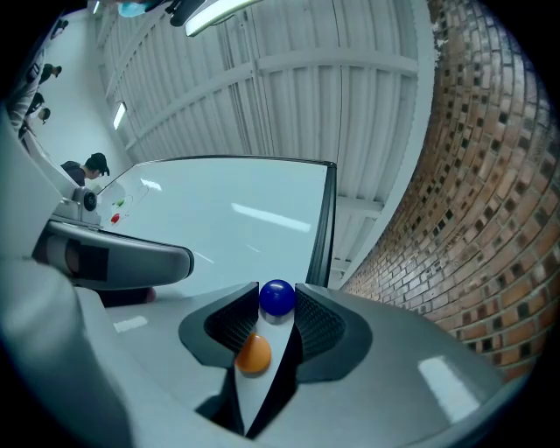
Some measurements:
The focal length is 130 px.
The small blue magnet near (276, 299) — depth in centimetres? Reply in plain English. The small blue magnet near (276, 299) has a depth from the camera of 10.8cm.
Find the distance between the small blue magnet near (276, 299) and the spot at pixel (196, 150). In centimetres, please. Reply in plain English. The distance from the small blue magnet near (276, 299) to the spot at pixel (196, 150) is 243.3cm.
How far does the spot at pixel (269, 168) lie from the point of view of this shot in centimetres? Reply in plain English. In camera coordinates, the spot at pixel (269, 168) has a depth of 27.5cm.
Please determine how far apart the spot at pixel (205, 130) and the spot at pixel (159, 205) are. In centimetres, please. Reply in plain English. The direct distance between the spot at pixel (205, 130) and the spot at pixel (159, 205) works out to 191.9cm.
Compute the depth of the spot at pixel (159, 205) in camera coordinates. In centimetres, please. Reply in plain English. The camera is separated from the spot at pixel (159, 205) by 21.5cm.
